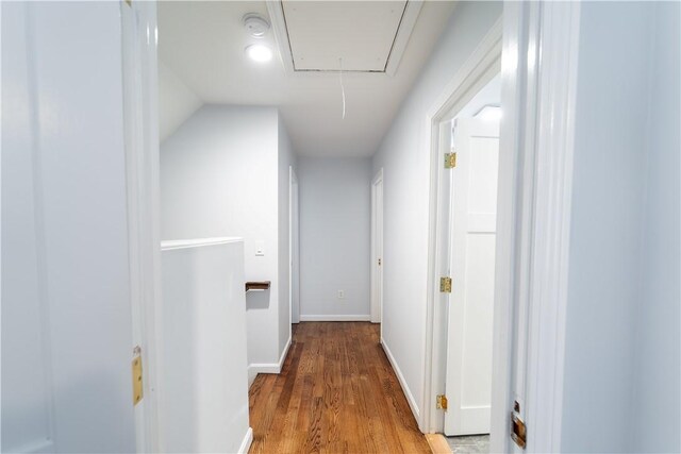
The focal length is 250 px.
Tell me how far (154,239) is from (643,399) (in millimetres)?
980

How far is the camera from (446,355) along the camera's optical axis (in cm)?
158

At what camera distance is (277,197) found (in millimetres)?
2285

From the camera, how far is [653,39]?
0.45 m

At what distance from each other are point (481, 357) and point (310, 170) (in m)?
2.98

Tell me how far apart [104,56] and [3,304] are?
38cm

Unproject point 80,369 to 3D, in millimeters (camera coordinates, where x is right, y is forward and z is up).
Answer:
(-395, 377, -217)

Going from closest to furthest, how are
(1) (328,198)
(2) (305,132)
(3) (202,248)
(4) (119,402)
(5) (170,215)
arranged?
(4) (119,402), (3) (202,248), (5) (170,215), (2) (305,132), (1) (328,198)

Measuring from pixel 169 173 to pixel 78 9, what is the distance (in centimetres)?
221

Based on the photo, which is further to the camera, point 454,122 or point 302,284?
point 302,284

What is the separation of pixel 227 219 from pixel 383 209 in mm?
1673

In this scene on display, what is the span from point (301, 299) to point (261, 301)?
1416 mm

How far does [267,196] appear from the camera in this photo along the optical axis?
2.26 metres

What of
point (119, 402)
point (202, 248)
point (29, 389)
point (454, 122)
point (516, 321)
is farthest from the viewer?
point (454, 122)

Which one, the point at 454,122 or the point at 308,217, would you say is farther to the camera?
the point at 308,217

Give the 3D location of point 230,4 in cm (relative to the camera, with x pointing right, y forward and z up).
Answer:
(-54, 121, 108)

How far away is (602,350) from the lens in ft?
1.52

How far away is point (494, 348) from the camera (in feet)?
1.89

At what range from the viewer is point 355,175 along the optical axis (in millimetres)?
3666

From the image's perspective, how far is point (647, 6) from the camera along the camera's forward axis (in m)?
0.45

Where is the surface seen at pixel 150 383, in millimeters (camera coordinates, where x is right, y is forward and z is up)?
(-397, 518, -327)

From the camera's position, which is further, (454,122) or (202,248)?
(454,122)

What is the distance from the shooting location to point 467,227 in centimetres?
152
